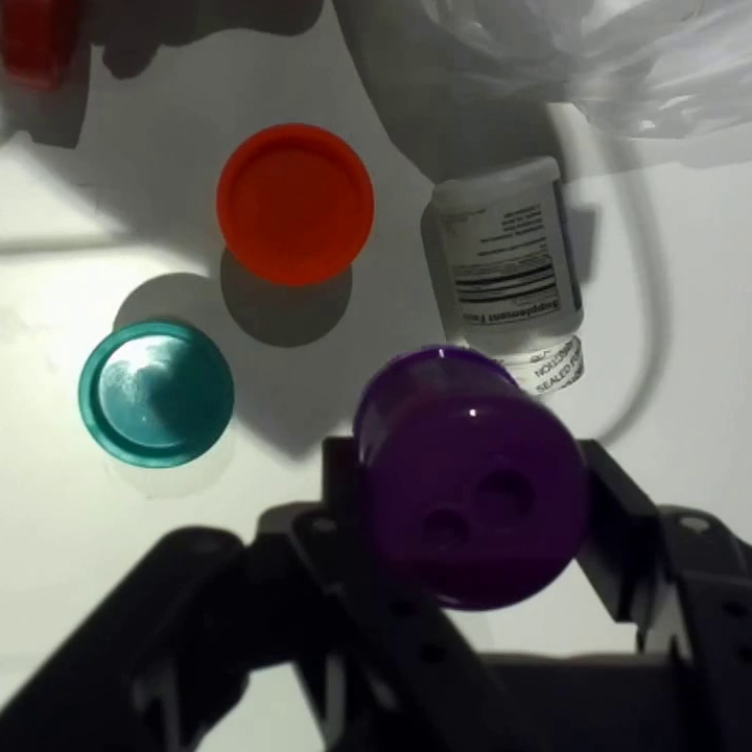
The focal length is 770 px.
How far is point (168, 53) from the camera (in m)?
0.278
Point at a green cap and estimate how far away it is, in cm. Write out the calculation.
Pixel: (156, 379)
Endpoints: (78, 394), (233, 394)
Size in the image = 233 − 78 = 155 px
Actual size ≈ 5.0 cm
Distance = focal length × actual size / size in the image = 770 × 5.0 / 155 = 24.8 cm
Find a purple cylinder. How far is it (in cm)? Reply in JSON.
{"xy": [471, 461], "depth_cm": 14.4}
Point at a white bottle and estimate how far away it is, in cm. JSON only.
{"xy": [499, 207], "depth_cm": 26.3}
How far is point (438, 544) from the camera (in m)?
0.147
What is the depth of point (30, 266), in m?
0.288
